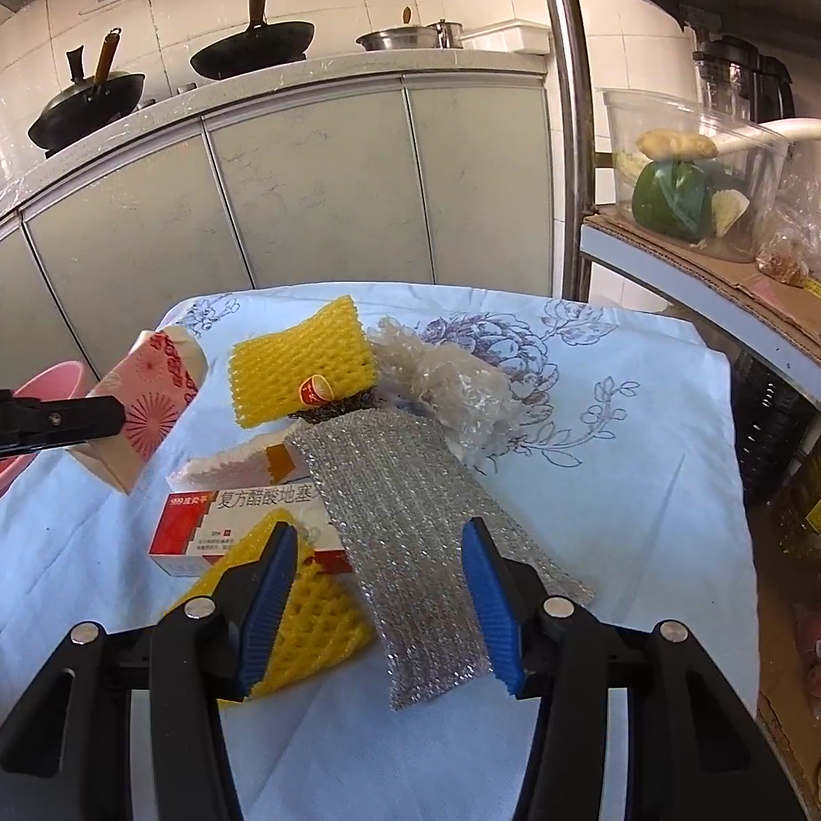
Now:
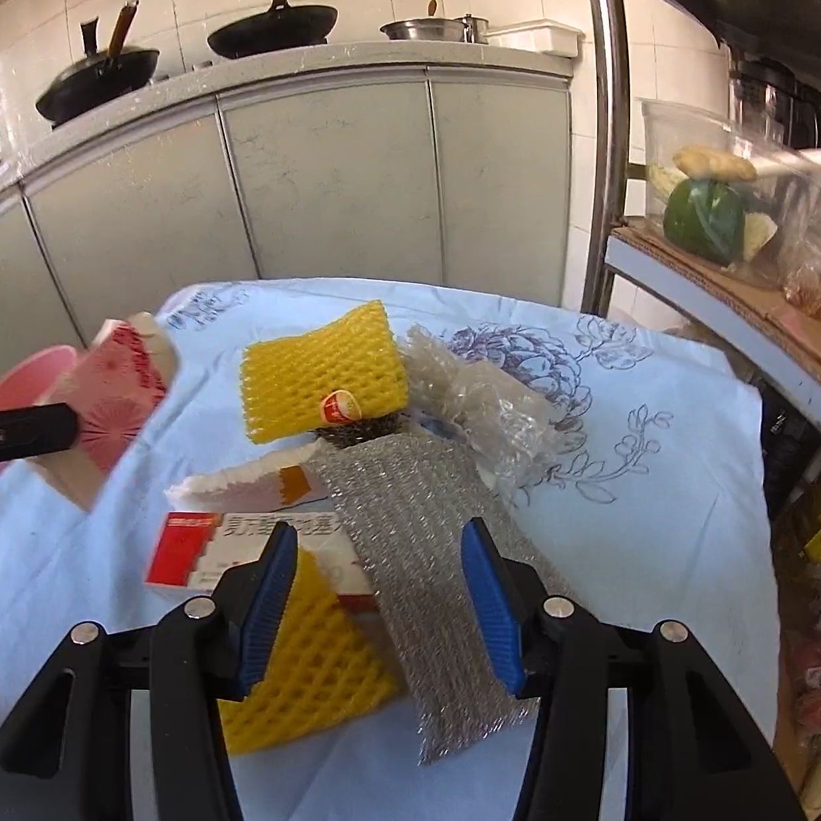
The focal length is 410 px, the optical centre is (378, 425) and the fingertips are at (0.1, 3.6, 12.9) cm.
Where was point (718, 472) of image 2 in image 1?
[685, 434]
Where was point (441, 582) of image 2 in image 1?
[405, 535]
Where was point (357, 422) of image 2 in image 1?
[332, 403]
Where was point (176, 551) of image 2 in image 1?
[176, 526]
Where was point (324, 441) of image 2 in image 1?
[303, 420]
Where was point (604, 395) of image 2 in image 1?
[570, 370]
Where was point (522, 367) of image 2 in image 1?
[491, 350]
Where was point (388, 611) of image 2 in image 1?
[360, 564]
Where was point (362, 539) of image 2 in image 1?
[332, 496]
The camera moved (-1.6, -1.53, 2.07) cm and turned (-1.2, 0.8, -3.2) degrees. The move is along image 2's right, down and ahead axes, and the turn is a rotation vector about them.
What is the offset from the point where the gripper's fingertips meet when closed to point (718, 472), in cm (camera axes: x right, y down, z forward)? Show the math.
Match in image 1: (685, 434)
Lens distortion: too large to triangulate
Depth by eye ≈ 16.7 cm
Right of the camera ≈ 18.7 cm
Down from the camera ≈ 2.6 cm
From the fingertips = (right, down, depth) - fingertips = (18.7, 2.6, 16.7) - (0.1, 3.6, 12.9) = (18.6, -1.0, 3.8) cm
If I closed now, would that point be between the fingertips? no
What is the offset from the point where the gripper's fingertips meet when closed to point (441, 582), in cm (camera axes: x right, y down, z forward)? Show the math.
Match in image 1: (405, 535)
Lens distortion: too large to triangulate
Depth by eye ≈ 13.1 cm
Right of the camera ≈ 2.1 cm
Down from the camera ≈ 5.4 cm
From the fingertips = (right, down, depth) - fingertips = (2.1, 5.4, 13.1) - (0.1, 3.6, 12.9) = (2.0, 1.8, 0.2) cm
If I closed now, would that point be between the fingertips? maybe
